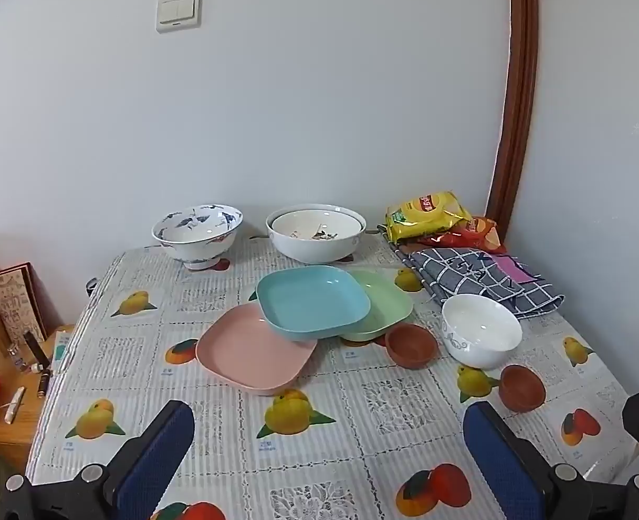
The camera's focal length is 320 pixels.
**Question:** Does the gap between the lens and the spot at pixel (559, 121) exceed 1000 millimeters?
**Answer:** No.

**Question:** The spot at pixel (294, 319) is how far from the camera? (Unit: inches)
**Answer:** 16.8 inches.

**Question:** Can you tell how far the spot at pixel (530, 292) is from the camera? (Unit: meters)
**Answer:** 0.519 meters.

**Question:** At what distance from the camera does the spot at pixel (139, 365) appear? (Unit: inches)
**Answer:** 14.8 inches.

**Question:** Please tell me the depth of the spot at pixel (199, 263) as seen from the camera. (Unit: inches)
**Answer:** 23.0 inches.

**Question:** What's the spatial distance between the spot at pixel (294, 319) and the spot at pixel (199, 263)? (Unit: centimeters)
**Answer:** 26.1 centimeters.

